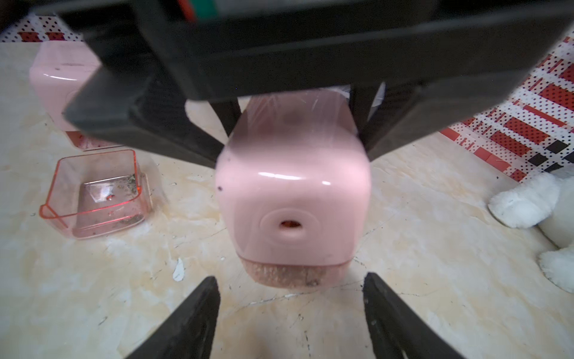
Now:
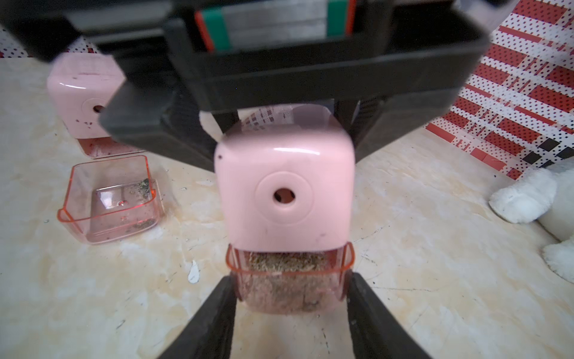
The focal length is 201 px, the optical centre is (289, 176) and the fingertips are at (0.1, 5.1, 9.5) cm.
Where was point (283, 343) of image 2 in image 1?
[265, 344]
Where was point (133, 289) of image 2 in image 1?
[117, 285]
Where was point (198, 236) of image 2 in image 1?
[185, 234]
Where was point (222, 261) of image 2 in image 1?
[209, 260]
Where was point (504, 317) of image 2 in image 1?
[493, 325]
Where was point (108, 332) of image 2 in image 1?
[90, 328]
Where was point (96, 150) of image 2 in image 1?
[86, 141]
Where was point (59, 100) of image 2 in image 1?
[41, 91]
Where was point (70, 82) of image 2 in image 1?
[53, 73]
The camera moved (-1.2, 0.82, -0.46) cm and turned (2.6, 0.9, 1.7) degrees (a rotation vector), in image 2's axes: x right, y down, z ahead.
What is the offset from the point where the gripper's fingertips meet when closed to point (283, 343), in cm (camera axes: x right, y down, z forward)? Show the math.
Same point in image 1: (265, 344)
Lens distortion: small
With the camera's turn undone = (265, 344) rotated by (-2.6, -0.9, -1.7) degrees = (266, 361)
Disparity in y = 361 − 343 = 18 px
Pixels from centre = 361 − 176 = 185 px
Depth = (focal length × move down − pixels from centre × move ahead) ÷ disparity = (201 × 0.82 − 185 × (-0.46)) ÷ 18 = (164.82 − (-85.1)) ÷ 18 = 249.92 ÷ 18 = 13.9 cm
Right of the camera ≈ -0.4 cm
Down from the camera ≈ 10.8 cm
Offset = (right, down, depth) − fingertips = (-0.4, 10.8, 13.9) − (0.1, 5.1, 9.5) = (-0.5, 5.7, 4.4) cm
Between the fingers? no
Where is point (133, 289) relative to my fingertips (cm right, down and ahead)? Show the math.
Same point in image 1: (117, 285)
Lens distortion: small
With the camera's turn undone = (117, 285) rotated by (-2.6, -0.9, -1.7) degrees = (110, 304)
Disparity in x = 110 − 133 = -23 px
Pixels from centre = 110 − 289 = -179 px
Depth = (focal length × move right − pixels from centre × move ahead) ÷ disparity = (201 × (-1.2) − (-179) × (-0.46)) ÷ (-23) = (-241.2 − 82.34) ÷ (-23) = -323.54 ÷ (-23) = 14.1 cm
Right of the camera ≈ -11.0 cm
Down from the camera ≈ 7.4 cm
Offset = (right, down, depth) − fingertips = (-11.0, 7.4, 14.1) − (0.1, 5.1, 9.5) = (-11.1, 2.3, 4.6) cm
Between the fingers? no
